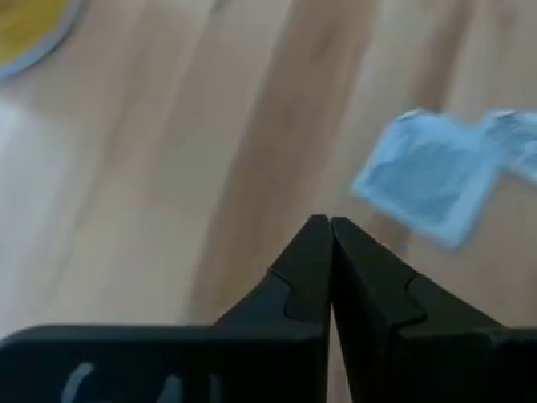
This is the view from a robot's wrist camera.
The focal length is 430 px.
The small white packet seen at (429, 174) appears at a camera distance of 7.3in.
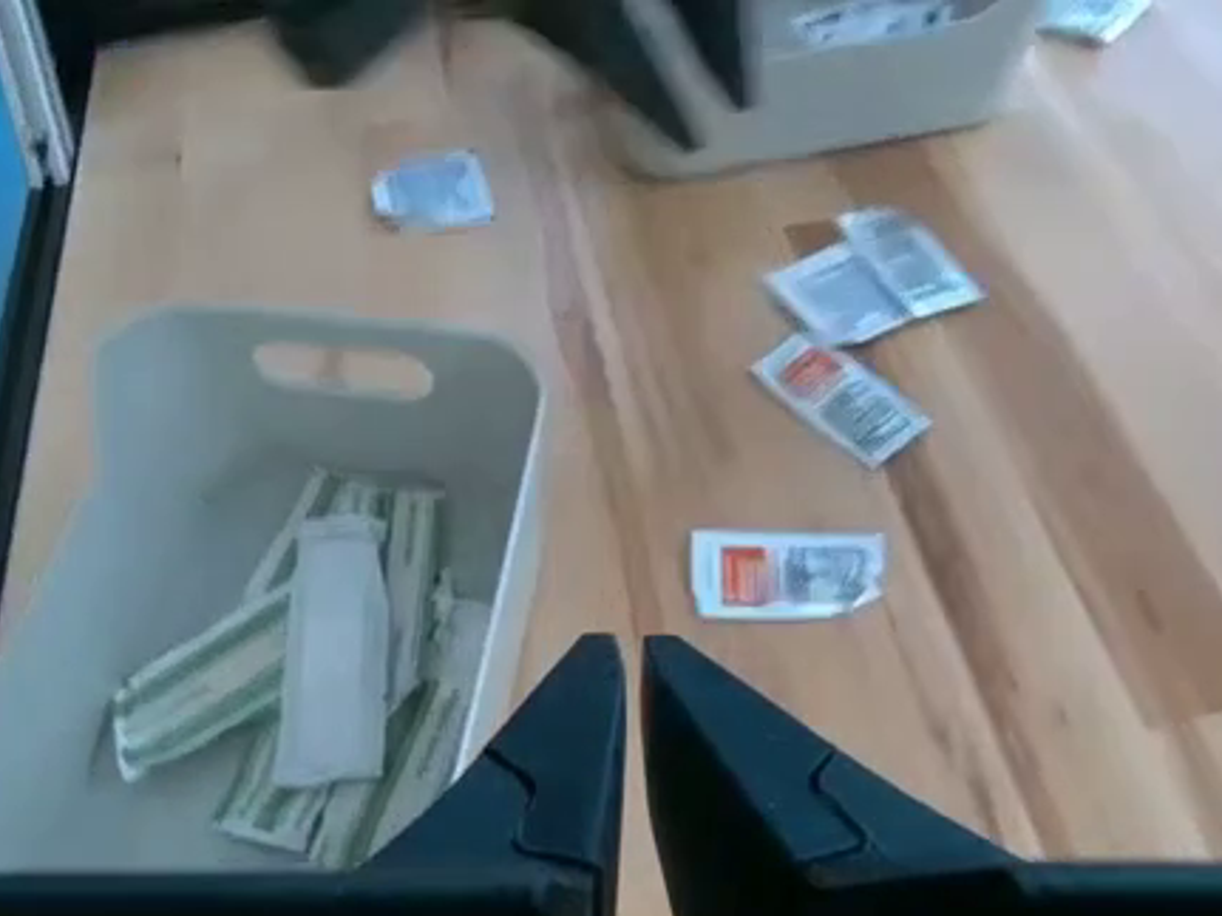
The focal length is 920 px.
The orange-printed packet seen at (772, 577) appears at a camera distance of 12.0in.
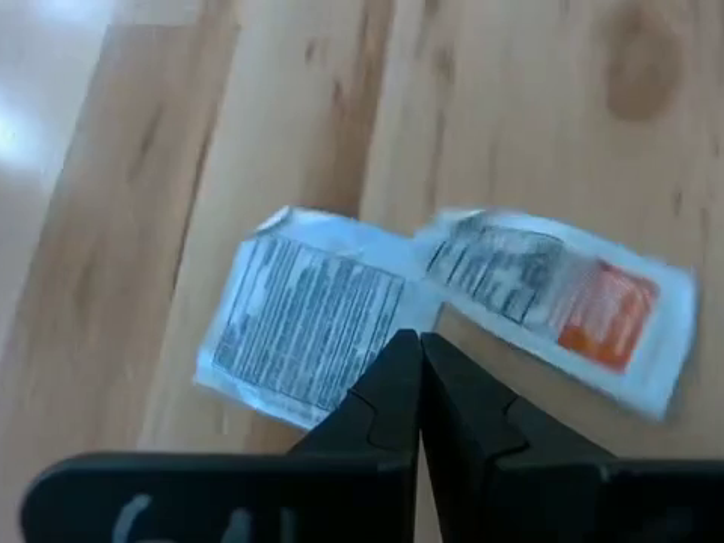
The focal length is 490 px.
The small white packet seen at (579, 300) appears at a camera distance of 4.2in.
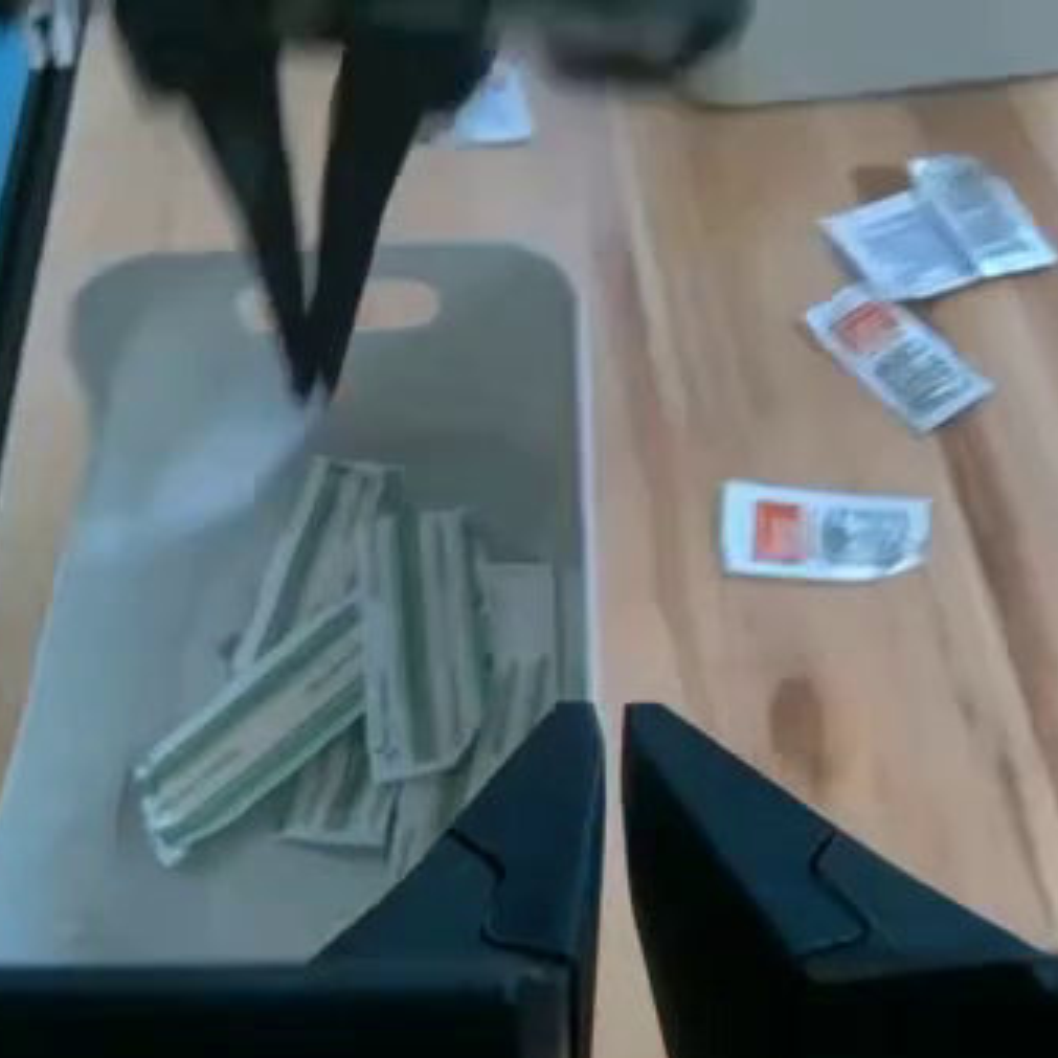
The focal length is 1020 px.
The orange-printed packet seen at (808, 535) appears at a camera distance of 12.6in.
